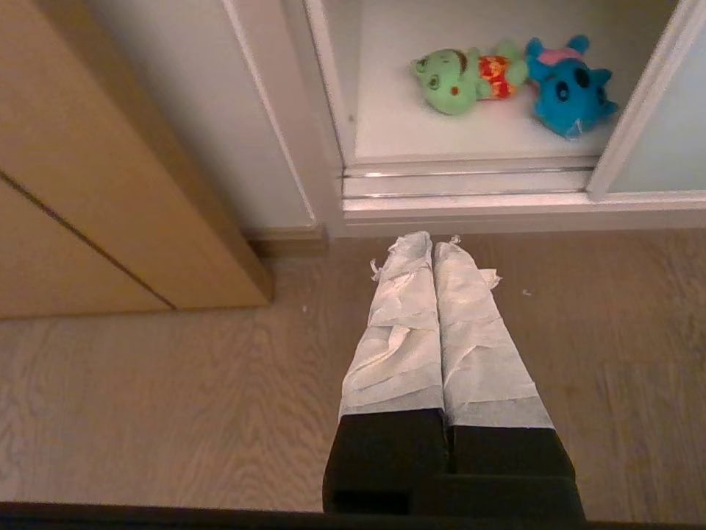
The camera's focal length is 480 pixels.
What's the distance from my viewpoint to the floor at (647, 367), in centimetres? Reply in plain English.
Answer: The camera sees the floor at (647, 367) at a depth of 68.8 centimetres.
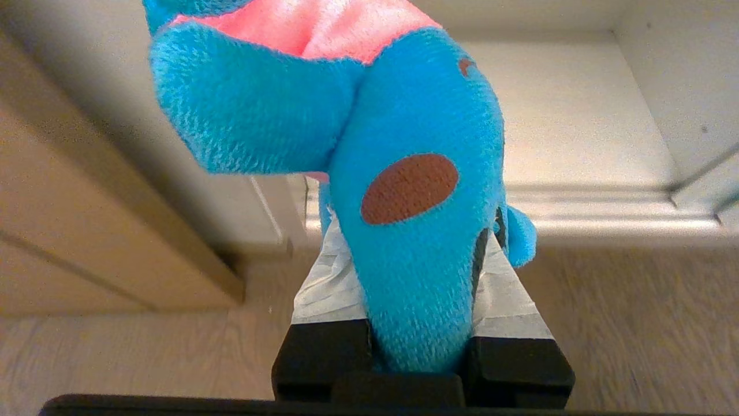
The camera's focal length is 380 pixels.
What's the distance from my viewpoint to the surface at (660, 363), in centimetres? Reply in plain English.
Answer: The camera sees the surface at (660, 363) at a depth of 70.7 centimetres.
